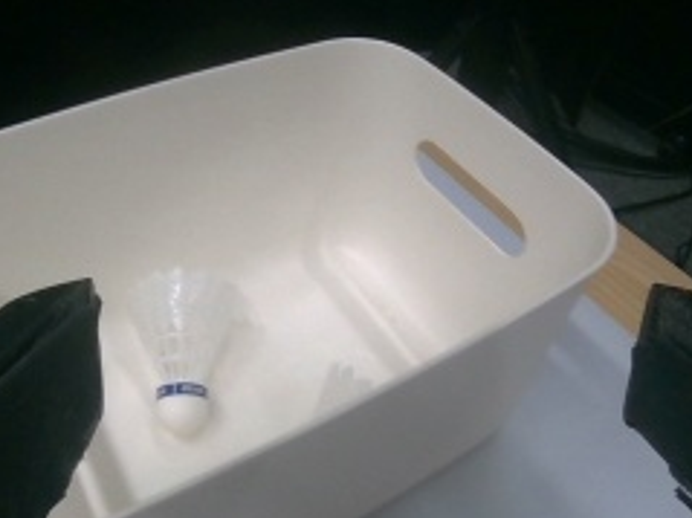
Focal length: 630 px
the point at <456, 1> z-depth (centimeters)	155.8
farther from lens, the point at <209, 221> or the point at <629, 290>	point at <629, 290>
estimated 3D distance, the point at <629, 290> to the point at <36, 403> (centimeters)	44.8
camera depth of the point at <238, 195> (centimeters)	35.7
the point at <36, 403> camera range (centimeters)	6.9
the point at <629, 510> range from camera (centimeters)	32.0
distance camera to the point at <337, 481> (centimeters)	23.0
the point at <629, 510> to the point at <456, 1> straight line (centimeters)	145.1
